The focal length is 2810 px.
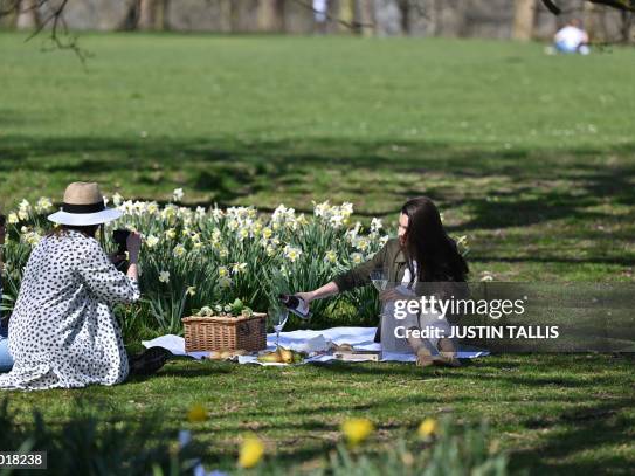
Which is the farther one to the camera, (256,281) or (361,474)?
(256,281)

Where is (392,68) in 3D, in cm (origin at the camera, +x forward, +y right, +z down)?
(7044, 187, -424)

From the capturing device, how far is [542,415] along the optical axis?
12079mm

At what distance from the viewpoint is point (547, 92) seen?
56253mm

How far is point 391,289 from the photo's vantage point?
49.5 ft

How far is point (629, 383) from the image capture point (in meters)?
13.8

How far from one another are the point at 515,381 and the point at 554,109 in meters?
35.8

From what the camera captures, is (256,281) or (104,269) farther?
(256,281)

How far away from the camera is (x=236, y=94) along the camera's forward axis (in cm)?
5512

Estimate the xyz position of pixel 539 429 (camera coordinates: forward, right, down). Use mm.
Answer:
(11555, 912, 787)

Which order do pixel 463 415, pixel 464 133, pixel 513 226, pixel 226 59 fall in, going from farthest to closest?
1. pixel 226 59
2. pixel 464 133
3. pixel 513 226
4. pixel 463 415

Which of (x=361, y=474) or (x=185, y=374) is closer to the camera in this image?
(x=361, y=474)

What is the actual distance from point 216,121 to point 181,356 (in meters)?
29.3

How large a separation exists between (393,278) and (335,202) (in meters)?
12.9

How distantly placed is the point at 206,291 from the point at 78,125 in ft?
82.3

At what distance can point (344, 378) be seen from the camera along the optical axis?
14203 mm

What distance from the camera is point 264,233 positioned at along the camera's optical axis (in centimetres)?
1741

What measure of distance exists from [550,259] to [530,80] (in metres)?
40.4

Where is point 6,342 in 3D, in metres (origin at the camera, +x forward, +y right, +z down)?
(14.05, -1.55, 0.52)

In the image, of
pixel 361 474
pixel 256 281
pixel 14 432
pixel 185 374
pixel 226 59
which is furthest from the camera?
pixel 226 59

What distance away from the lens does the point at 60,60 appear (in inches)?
2736

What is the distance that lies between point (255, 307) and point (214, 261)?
469 millimetres

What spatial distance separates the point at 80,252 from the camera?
13.4 metres
